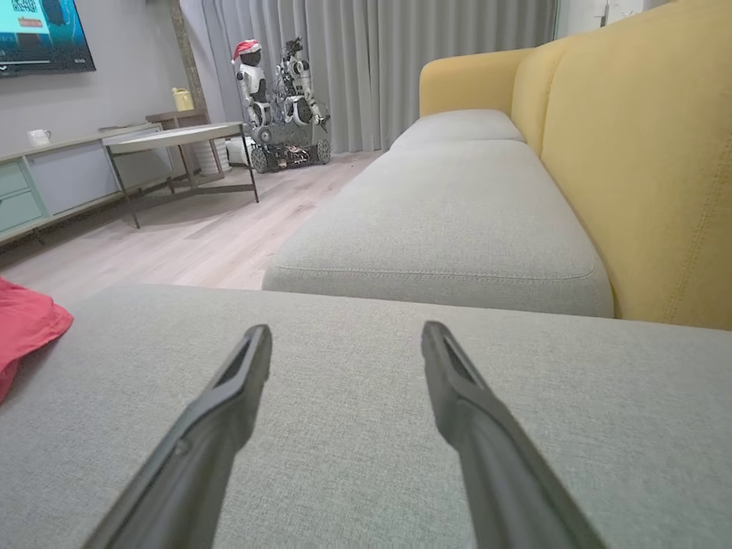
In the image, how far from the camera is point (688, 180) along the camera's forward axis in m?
0.43

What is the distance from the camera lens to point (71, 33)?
2254 mm

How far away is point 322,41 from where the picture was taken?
136.41 inches

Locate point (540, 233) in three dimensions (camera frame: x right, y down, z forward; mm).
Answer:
(281, -64, 628)

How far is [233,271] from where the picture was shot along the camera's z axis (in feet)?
4.74

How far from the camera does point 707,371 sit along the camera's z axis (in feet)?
0.95

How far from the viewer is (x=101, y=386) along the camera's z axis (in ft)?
1.04

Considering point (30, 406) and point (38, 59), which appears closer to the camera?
point (30, 406)

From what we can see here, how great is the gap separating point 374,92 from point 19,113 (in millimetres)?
2656

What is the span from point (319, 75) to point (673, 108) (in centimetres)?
360.8

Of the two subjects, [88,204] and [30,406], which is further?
[88,204]

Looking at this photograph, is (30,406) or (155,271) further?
(155,271)

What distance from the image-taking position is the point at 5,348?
329 millimetres

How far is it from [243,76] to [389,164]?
2875mm

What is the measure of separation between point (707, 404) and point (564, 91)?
1073mm

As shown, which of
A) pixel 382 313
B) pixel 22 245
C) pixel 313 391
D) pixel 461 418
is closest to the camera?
pixel 461 418

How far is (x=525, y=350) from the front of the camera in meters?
0.33

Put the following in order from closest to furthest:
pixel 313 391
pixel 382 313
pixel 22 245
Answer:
1. pixel 313 391
2. pixel 382 313
3. pixel 22 245

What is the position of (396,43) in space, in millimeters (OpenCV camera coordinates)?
(250, -1966, 3351)

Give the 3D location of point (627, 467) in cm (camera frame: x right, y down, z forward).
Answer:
(15.2, 11.2, 21.4)

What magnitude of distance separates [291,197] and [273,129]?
1227 millimetres

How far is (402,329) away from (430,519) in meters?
0.19

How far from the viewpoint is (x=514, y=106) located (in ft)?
7.53
